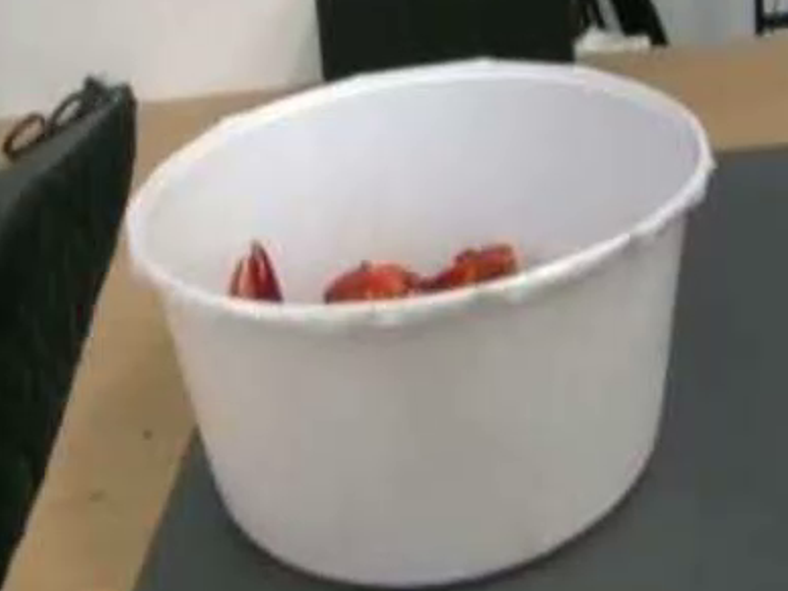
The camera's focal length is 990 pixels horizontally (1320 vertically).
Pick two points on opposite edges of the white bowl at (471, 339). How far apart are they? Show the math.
Real size ≈ 21.5 cm
Edges: (374, 79), (550, 548)
Size in the image = √((550 - 374)² + (548 - 79)²) = 501 px
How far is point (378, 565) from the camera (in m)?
0.338
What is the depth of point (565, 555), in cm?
35.2
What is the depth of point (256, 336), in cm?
31.3
